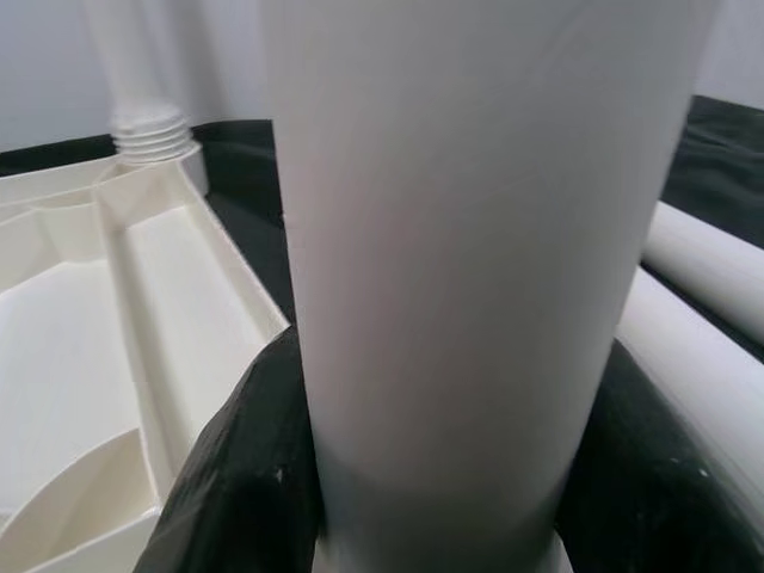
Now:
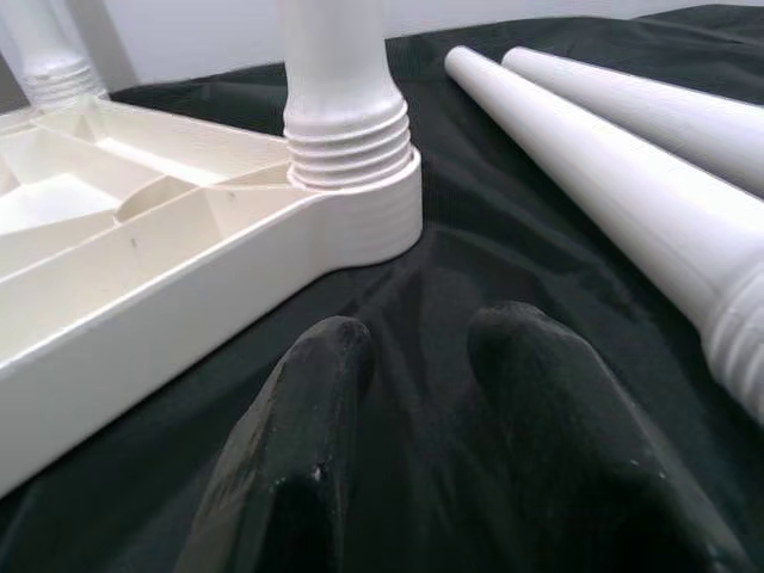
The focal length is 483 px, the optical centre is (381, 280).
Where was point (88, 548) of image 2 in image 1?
out of view
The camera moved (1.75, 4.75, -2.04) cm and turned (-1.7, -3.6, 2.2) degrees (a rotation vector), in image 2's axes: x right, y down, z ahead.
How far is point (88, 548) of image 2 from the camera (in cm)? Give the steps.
In image 1: out of view, so can't triangulate
Estimated depth ≈ 11.9 cm
